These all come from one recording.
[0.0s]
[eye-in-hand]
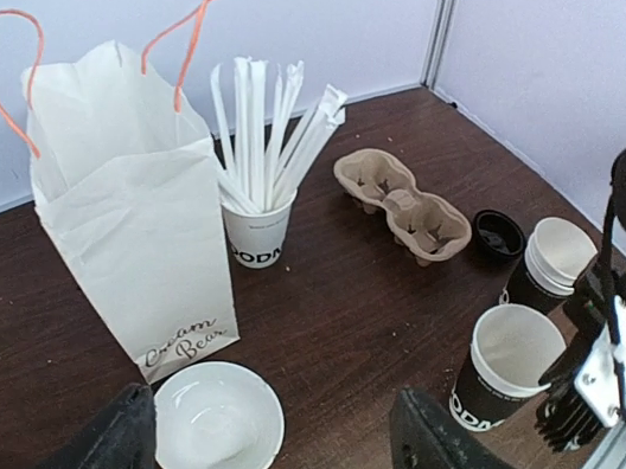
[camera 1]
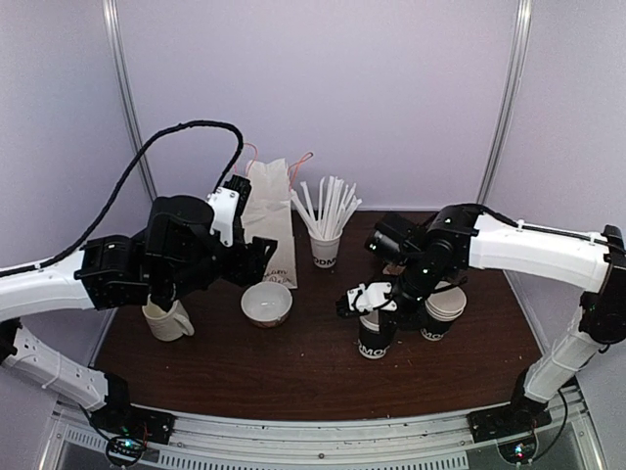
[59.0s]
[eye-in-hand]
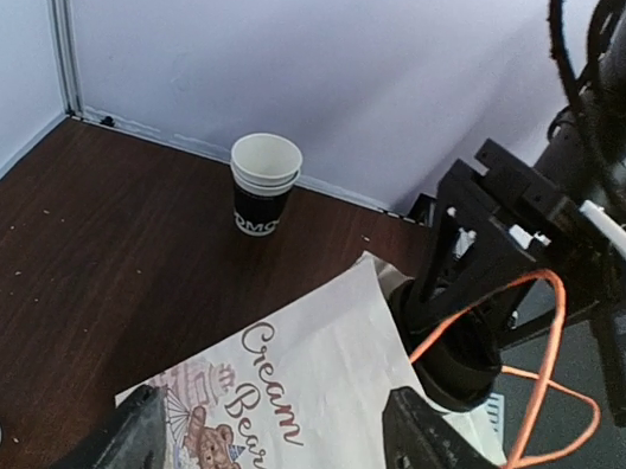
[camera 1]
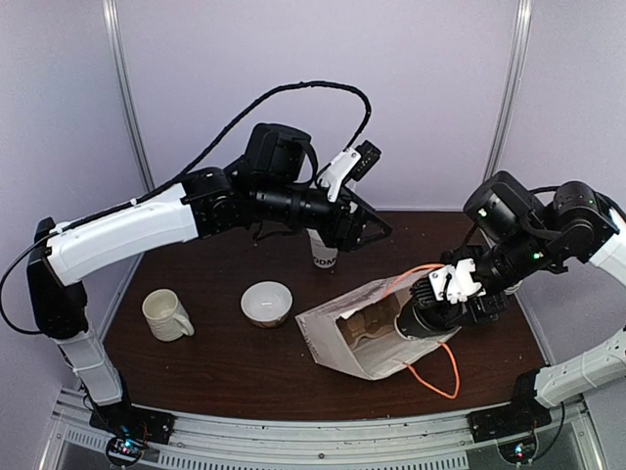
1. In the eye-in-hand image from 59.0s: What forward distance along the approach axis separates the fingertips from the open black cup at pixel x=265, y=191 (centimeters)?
I'd say 38.6 centimeters.
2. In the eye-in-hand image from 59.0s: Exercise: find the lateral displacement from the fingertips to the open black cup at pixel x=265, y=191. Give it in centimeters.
1.2 centimeters to the left, approximately.
